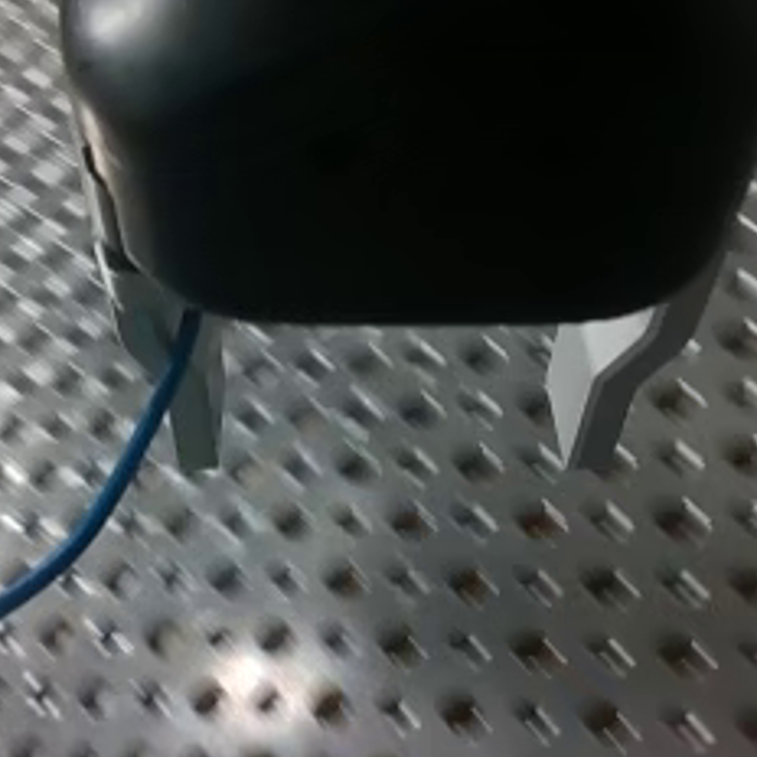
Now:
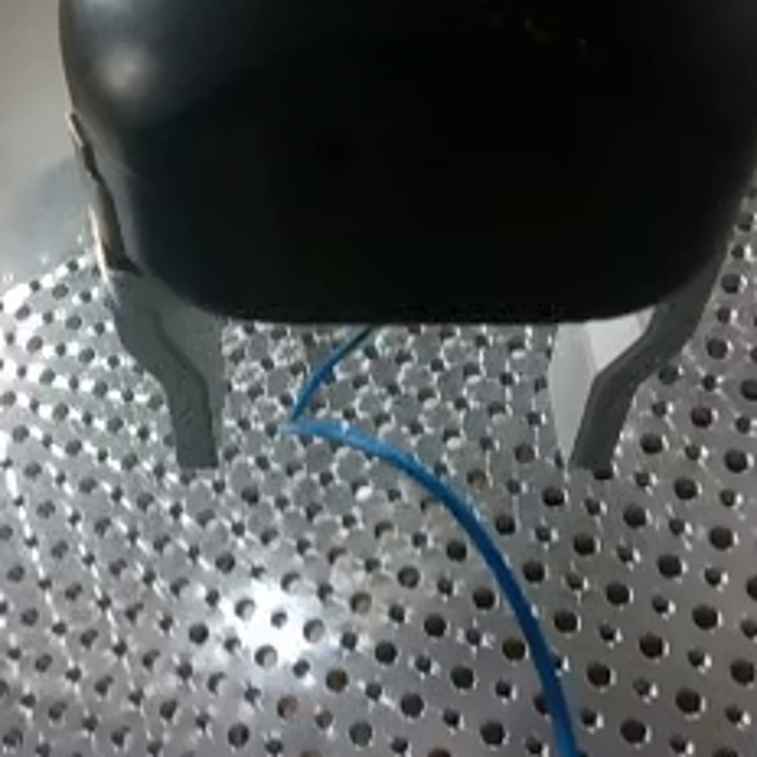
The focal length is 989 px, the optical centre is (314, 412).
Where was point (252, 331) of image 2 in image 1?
[4, 152]
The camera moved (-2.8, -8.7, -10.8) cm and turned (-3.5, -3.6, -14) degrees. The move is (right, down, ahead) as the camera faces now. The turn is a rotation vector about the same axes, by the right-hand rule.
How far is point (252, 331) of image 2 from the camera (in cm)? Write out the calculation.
In image 1: (4, 152)
Lens distortion: small
Without the rotation = (4, 152) rotated by (3.5, 3.6, 14) degrees = (144, 31)
Shift in y = 31 - 331 = -300 px
Pixels from centre = 31 - 412 = -381 px
Depth = (focal length × move down - pixels from centre × move ahead) / shift = (989 × (-8.7) - (-381) × (-10.8)) / (-300) = (-8604.3 - 4114.8) / (-300) = -12719.1 / (-300) = 42.4 cm
